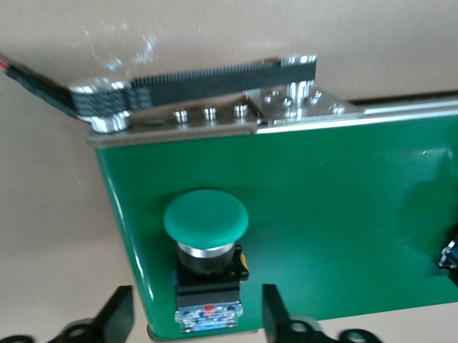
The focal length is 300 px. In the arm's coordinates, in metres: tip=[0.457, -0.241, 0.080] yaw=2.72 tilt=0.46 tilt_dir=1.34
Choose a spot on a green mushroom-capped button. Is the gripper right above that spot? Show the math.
Green mushroom-capped button: pixel (205, 255)
Where the gripper would land: (198, 297)
Error right in the picture ~ 0.006 m
Error up in the picture ~ 0.031 m
Picture right, in the arm's axes = (cos(yaw), sin(yaw)) = (cos(2.72), sin(2.72)) = (-0.912, 0.409)
Picture up, in the arm's axes = (-sin(yaw), cos(yaw)) = (-0.409, -0.912)
Move = error right * picture right + error up * picture up = 0.006 * (-0.912, 0.409) + 0.031 * (-0.409, -0.912) = (-0.018, -0.026) m
Target = tip + move = (0.457, -0.241) + (-0.018, -0.026) = (0.439, -0.267) m
Distance to move = sqrt((-0.018)**2 + (-0.026)**2) = 0.032 m
Lined up (within 0.02 m)? 0.032 >= 0.02, so no
